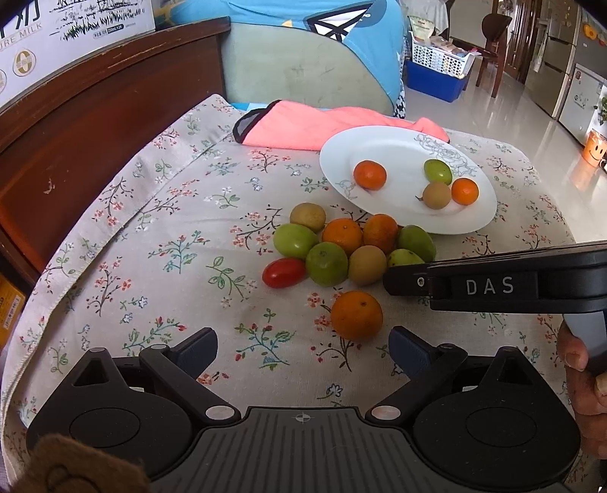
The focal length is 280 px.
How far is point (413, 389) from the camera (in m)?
0.070
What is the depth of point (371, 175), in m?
0.252
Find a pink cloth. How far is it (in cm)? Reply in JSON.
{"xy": [289, 125], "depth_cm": 33.0}
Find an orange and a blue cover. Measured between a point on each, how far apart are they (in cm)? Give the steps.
Orange: pixel (357, 315), depth ≈ 16.6 cm
Blue cover: pixel (370, 26), depth ≈ 31.7 cm
Difference in the image plane ≈ 40.4 cm
Depth difference = 31.7 - 16.6 = 15.1 cm
Distance = √(difference in the image plane² + depth difference²) = √(40.4² + 15.1²) = 43.1 cm
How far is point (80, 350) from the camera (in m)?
0.169
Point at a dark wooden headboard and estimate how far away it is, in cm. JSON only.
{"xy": [142, 74], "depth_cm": 25.0}
